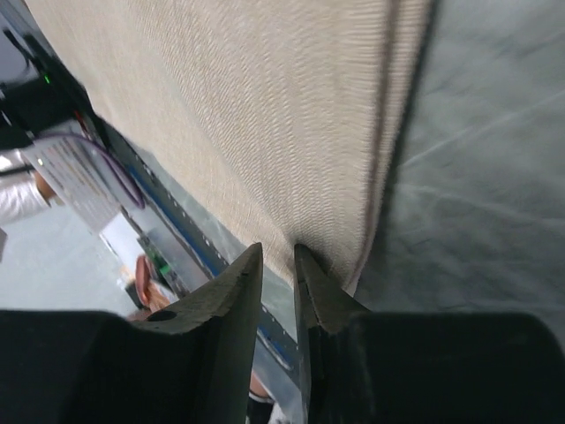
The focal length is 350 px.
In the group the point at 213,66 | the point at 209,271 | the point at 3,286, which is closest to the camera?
the point at 213,66

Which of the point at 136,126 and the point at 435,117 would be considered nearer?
the point at 435,117

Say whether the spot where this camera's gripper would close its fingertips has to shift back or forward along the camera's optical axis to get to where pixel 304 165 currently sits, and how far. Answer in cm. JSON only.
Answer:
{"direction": "back", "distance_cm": 4.3}

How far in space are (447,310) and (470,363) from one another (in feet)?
0.255

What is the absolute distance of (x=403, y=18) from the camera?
0.198 feet

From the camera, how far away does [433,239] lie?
8.9cm

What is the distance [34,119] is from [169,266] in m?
0.490

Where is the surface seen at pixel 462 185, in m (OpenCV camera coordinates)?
(0.036, -0.005, 0.073)

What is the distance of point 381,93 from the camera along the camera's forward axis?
2.80 inches

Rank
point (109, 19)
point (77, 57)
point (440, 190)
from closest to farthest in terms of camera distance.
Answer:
1. point (440, 190)
2. point (109, 19)
3. point (77, 57)

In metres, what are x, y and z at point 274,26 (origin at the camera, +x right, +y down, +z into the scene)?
(-0.003, -0.044, 0.082)

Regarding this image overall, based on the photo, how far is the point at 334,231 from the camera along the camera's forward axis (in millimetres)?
114

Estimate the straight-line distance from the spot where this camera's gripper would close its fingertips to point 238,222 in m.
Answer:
0.041

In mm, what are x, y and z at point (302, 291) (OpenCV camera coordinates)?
(4, 25, 105)

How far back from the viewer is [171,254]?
625 mm

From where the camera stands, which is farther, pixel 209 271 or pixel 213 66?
pixel 209 271

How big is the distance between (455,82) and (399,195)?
3.3 centimetres

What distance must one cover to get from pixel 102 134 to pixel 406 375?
0.467 metres

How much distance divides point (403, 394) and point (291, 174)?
88 millimetres

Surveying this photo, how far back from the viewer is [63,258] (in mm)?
2589

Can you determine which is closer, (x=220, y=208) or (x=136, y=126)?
(x=220, y=208)

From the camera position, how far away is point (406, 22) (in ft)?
0.198

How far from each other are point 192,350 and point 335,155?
58 millimetres

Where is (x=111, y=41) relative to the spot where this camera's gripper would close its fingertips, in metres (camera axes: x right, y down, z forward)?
(-0.085, -0.104, 0.025)

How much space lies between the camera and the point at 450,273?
0.297ft

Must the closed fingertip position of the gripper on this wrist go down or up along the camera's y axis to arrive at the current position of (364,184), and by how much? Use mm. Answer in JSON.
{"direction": "up", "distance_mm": 25}

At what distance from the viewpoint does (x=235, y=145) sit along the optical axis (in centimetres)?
13.4
